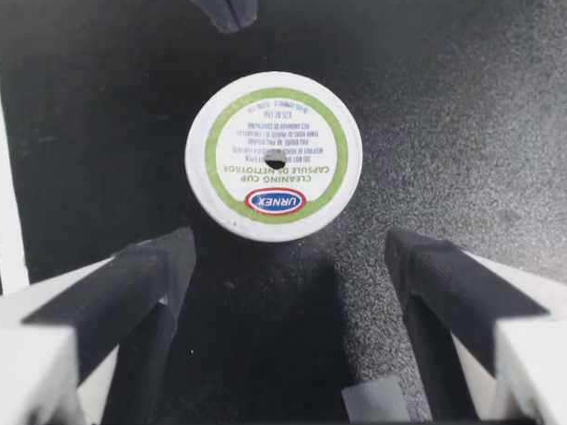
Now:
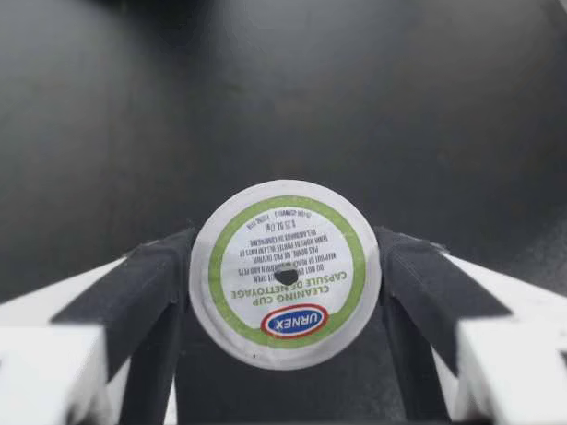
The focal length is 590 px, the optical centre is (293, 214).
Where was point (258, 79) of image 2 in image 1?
out of view
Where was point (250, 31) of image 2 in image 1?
out of view
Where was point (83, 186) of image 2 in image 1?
out of view
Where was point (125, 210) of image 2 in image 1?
out of view
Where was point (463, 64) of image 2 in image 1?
out of view
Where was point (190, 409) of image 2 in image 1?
[42, 231]
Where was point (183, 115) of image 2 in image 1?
out of view
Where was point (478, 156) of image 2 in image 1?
out of view
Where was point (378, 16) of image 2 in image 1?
out of view
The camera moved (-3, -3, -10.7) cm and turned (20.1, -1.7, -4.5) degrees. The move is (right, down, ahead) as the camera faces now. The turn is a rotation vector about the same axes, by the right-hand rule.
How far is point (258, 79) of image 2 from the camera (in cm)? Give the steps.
Same point in image 1: out of view, so can't triangulate
Depth by eye ≈ 40.3 cm
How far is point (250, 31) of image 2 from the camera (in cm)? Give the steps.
Same point in image 1: out of view, so can't triangulate
Depth by eye ≈ 42.6 cm
